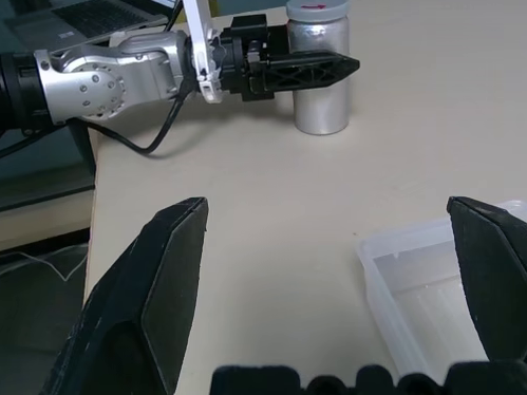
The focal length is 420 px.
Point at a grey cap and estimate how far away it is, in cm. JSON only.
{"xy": [323, 7], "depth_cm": 33.5}
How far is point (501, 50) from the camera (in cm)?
50.6
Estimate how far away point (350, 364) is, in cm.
21.3
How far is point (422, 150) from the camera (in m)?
0.35
